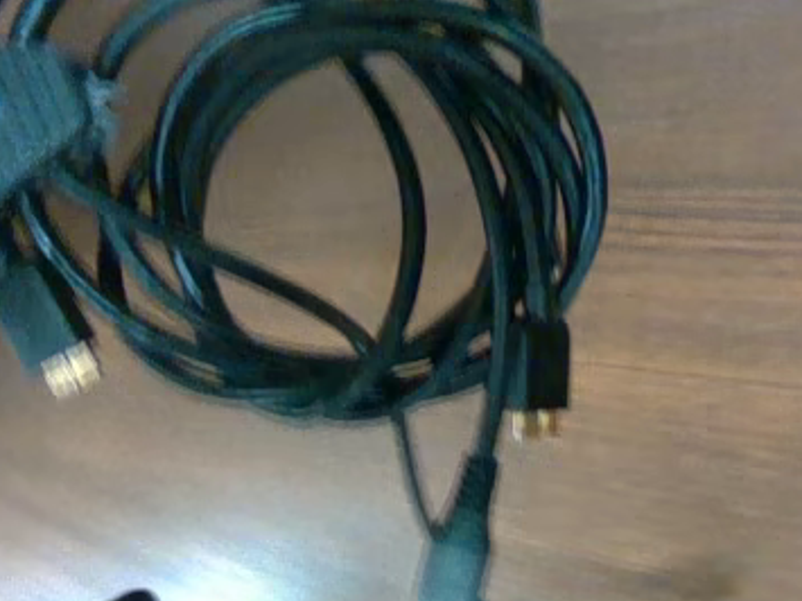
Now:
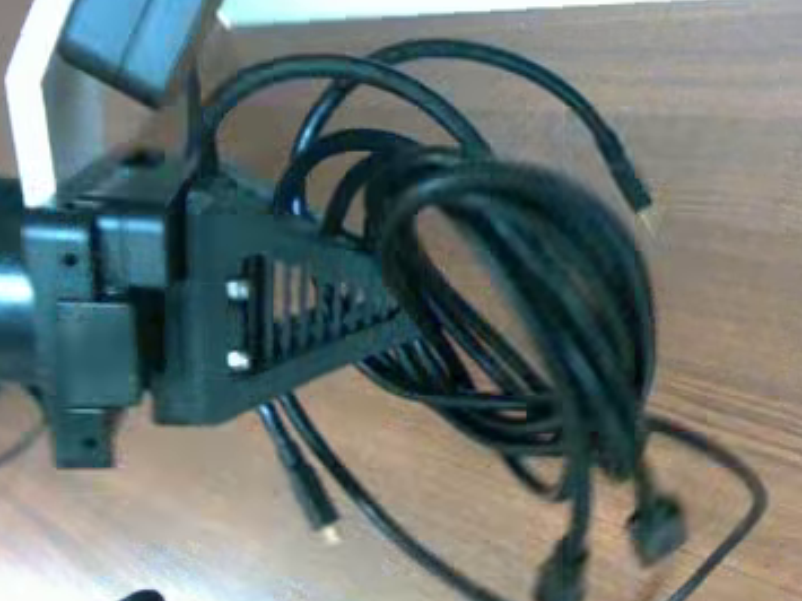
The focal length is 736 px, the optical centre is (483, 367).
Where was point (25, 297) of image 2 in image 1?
out of view
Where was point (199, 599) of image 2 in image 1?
[204, 545]
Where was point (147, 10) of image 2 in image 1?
out of view
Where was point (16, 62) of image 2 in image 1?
out of view
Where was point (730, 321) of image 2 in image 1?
[662, 118]
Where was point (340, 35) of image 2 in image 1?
out of view
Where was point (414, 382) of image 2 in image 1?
moved
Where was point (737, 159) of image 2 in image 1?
out of view
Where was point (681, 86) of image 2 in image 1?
out of view
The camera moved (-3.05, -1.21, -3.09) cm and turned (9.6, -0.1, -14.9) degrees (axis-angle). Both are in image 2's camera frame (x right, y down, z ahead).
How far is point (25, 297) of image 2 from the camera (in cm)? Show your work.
In image 1: out of view, so can't triangulate
Depth by eye ≈ 18.0 cm
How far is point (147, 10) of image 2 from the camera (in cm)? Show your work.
In image 1: out of view, so can't triangulate
Depth by eye ≈ 16.5 cm
